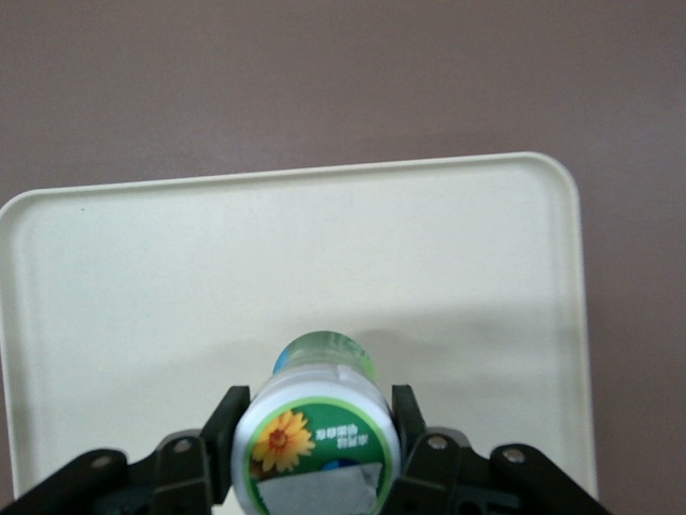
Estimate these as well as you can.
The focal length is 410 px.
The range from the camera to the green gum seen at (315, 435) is 12.7 centimeters.
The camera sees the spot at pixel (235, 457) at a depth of 12.5 centimeters.
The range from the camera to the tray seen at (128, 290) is 27.8 centimeters.
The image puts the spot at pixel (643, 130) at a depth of 27.9 centimeters.
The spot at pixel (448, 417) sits 27.8 centimeters from the camera.
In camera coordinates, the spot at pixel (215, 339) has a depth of 27.8 centimeters.
